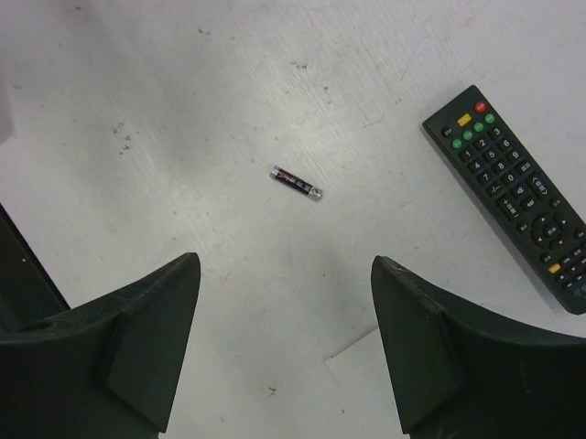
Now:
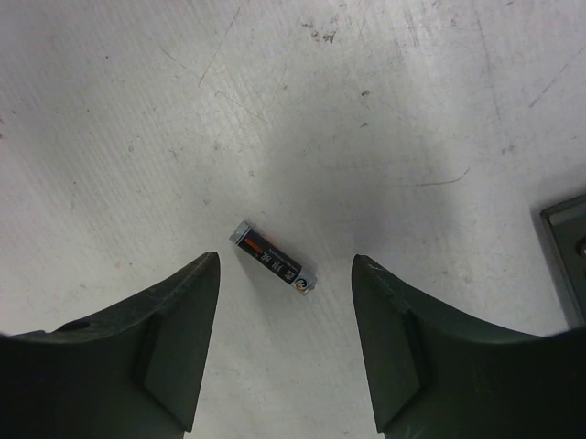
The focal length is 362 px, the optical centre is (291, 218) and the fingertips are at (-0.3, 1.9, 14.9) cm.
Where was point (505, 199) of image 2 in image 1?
[405, 125]
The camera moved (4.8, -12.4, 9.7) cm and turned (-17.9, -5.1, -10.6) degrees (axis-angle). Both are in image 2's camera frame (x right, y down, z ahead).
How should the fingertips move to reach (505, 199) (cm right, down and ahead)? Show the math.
Same point in image 1: (405, 125)
Lens distortion: small
Without the rotation = (405, 125) rotated by (17.9, 5.1, 10.6) degrees = (490, 15)
Shift in y = 15 − 199 = -184 px
Pixels from centre = 15 − 218 = -203 px
Depth = (focal length × move down − pixels from centre × move ahead) ÷ shift = (362 × (-12.4) − (-203) × 9.7) ÷ (-184) = (-4488.8 − (-1969.1)) ÷ (-184) = -2519.7 ÷ (-184) = 13.7 cm
Right of the camera = (x − centre x) × depth ÷ focal length = (505 − 291) × 13.7 ÷ 362 = 8.1 cm
Down from the camera = (y − centre y) × depth ÷ focal length = (199 − 218) × 13.7 ÷ 362 = -0.7 cm
Offset = (right, down, depth) − fingertips = (8.1, -0.7, 13.7) − (-0.3, 1.9, 14.9) = (8.4, -2.6, -1.2) cm
Between the fingers? no
